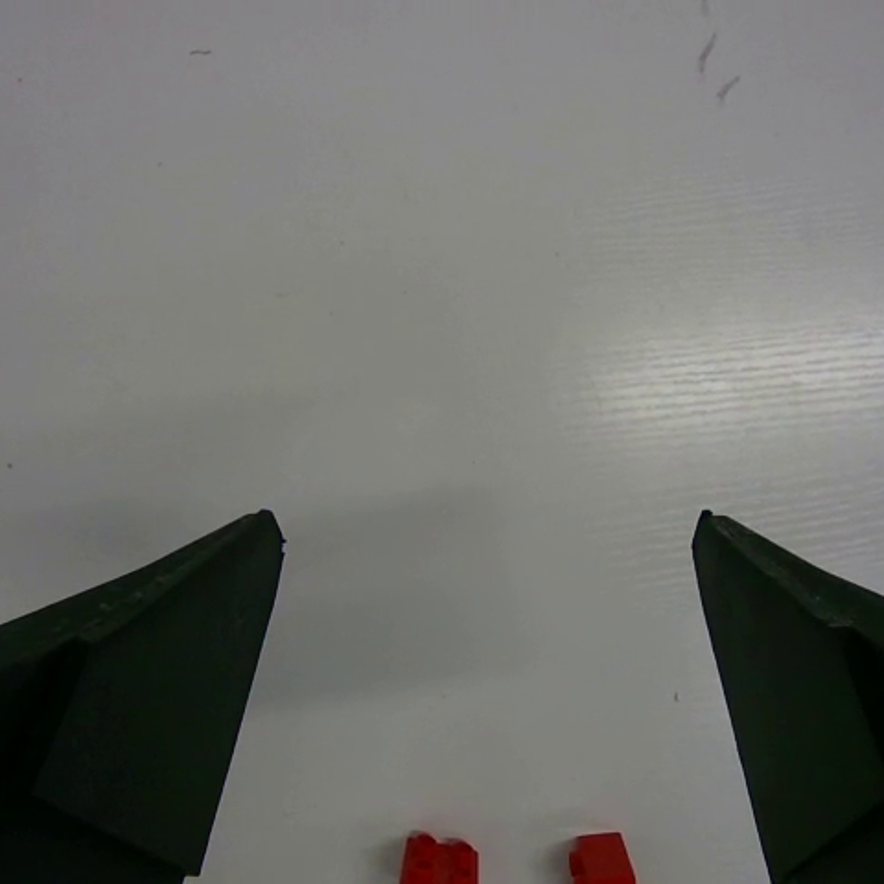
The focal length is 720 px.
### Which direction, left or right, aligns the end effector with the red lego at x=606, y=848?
right

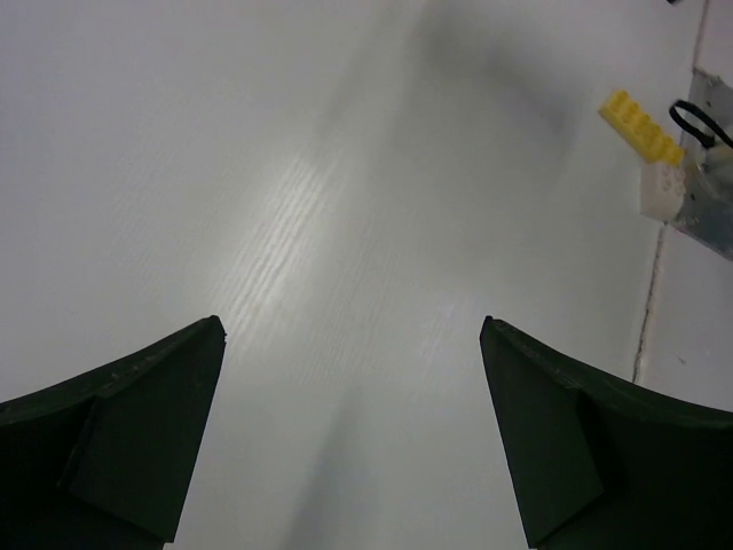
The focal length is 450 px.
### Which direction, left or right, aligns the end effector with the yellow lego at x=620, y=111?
right

